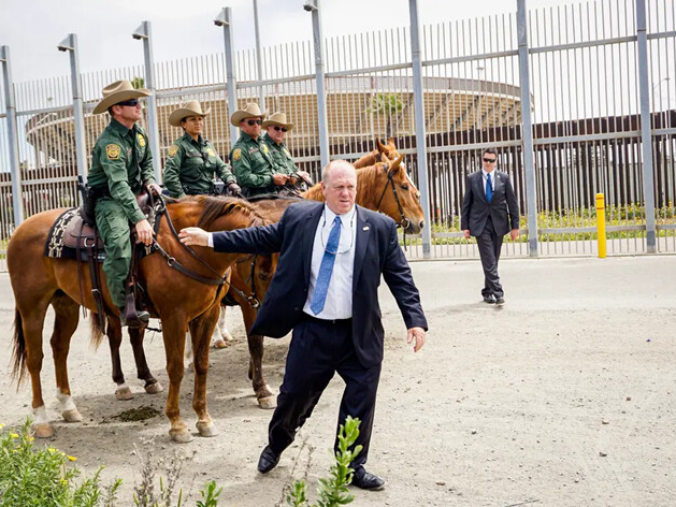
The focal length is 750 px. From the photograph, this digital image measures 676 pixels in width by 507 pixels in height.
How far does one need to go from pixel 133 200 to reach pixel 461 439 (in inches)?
121

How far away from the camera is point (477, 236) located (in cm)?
1119

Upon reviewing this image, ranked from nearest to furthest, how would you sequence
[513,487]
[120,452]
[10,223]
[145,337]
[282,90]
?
[513,487], [120,452], [145,337], [282,90], [10,223]

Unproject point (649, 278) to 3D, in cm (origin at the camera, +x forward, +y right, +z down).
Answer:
(1222, 505, 41)

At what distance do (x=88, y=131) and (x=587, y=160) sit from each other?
13.2 meters

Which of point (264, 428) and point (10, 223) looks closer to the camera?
point (264, 428)

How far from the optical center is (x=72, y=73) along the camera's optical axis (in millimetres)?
20605

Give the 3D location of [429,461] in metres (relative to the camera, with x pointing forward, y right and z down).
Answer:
(5.10, 0.62, 1.41)

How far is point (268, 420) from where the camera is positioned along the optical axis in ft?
20.5

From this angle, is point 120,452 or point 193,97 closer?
point 120,452

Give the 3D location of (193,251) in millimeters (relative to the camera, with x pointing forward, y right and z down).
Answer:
(5853, -1133, -13)

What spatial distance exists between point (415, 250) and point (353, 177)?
13.4 m

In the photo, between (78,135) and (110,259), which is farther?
(78,135)

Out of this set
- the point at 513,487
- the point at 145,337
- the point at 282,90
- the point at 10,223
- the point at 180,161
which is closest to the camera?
the point at 513,487

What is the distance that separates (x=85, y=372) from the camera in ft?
27.7

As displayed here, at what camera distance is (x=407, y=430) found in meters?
5.79

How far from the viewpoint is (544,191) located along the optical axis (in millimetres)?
16360

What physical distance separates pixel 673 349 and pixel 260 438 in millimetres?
4588

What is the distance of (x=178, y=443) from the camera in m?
5.68

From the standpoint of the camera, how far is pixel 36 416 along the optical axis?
244 inches

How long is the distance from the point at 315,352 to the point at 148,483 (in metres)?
1.70

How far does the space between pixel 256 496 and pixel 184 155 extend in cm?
497

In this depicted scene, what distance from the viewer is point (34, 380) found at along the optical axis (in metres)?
6.23
